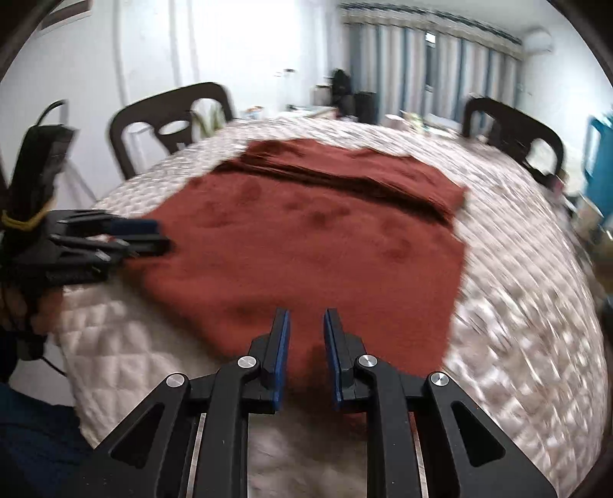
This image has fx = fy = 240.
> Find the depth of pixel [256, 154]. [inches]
10.9 inches
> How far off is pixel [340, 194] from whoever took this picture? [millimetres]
225 millimetres
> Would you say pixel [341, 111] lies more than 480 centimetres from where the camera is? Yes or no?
no
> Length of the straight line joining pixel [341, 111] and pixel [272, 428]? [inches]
147.4 inches
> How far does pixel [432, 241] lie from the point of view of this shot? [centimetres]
17.7 centimetres
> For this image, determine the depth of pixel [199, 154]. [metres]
0.386 metres
